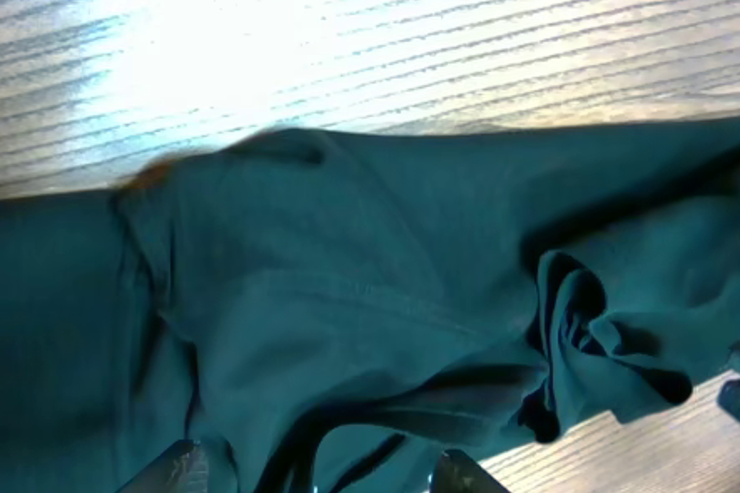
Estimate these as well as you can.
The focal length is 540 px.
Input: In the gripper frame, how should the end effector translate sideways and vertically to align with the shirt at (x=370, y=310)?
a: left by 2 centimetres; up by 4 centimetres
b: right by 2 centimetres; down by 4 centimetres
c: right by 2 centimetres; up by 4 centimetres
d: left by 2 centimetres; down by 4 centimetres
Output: b
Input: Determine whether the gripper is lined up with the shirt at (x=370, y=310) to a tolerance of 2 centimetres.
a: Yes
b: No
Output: b
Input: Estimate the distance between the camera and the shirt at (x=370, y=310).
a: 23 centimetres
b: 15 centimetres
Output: a
